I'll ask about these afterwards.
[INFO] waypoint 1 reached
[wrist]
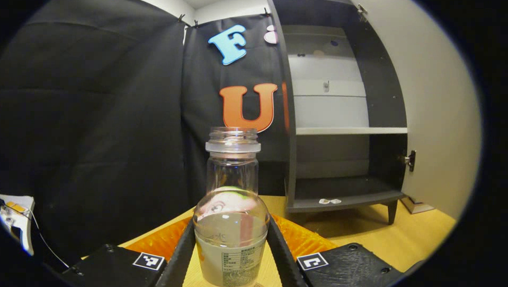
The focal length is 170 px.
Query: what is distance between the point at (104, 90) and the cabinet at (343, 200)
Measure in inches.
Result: 40.5 inches
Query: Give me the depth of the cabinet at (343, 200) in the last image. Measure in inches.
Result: Estimated at 14.7 inches.
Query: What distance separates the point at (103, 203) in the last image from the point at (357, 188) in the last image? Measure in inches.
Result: Somewhere around 40.6 inches.
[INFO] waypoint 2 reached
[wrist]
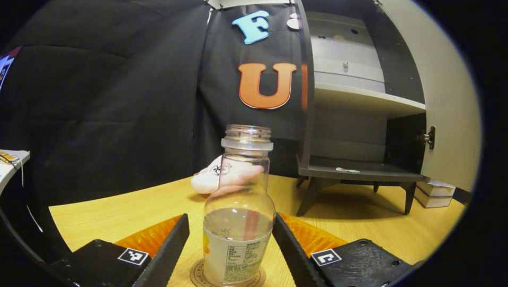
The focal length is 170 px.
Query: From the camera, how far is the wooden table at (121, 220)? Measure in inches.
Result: Estimated at 8.8 inches.
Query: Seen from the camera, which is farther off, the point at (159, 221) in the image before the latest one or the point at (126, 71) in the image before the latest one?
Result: The point at (159, 221) in the image before the latest one is farther.
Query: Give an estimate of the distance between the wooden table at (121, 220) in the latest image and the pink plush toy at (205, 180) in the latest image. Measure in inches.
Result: ~9.5 inches
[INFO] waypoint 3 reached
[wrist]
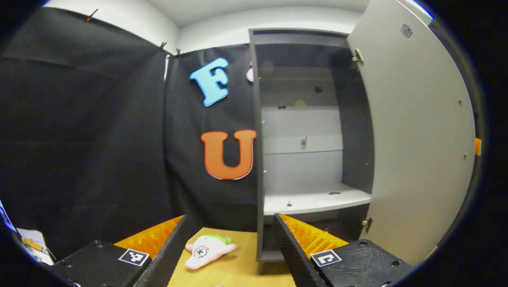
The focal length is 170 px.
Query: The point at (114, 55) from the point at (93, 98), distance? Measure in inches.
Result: Looks like 12.1 inches.
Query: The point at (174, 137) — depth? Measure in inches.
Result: It's 35.7 inches away.
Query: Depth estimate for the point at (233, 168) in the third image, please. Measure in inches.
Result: The depth is 34.3 inches.
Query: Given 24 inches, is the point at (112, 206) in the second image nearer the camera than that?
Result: yes
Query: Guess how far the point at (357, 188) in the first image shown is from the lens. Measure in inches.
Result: 17.2 inches or so.
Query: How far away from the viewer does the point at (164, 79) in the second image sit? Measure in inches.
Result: Estimated at 28.0 inches.
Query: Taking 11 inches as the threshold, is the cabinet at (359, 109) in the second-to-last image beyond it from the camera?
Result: yes
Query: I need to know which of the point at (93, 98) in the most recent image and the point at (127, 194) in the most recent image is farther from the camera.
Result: That would be the point at (127, 194) in the most recent image.
